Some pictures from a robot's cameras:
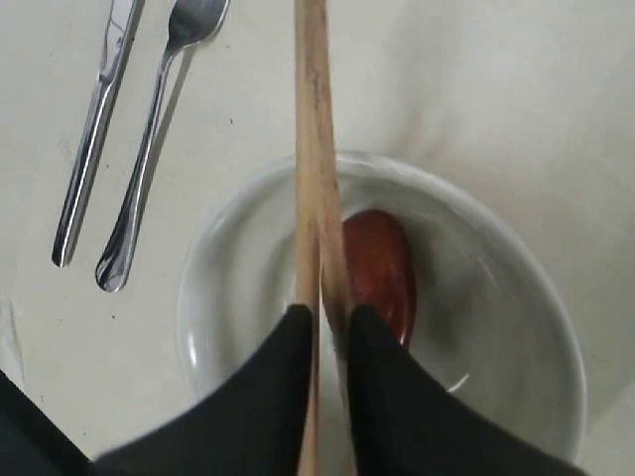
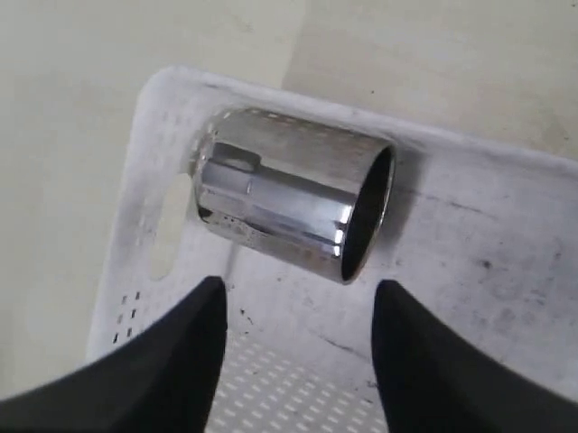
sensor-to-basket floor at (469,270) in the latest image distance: 0.21 m
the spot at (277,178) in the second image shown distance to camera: 0.18 m
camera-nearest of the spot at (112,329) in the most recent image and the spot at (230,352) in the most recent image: the spot at (112,329) in the most recent image
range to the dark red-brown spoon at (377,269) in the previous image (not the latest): 0.16 m
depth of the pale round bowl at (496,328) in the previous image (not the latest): 0.17 m
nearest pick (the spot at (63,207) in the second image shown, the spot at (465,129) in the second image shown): the spot at (465,129) in the second image shown
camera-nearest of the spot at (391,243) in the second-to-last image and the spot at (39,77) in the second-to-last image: the spot at (391,243) in the second-to-last image
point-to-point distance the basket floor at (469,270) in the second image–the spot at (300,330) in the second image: 0.10 m
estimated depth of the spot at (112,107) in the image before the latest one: 0.25 m
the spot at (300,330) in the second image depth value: 0.25 m
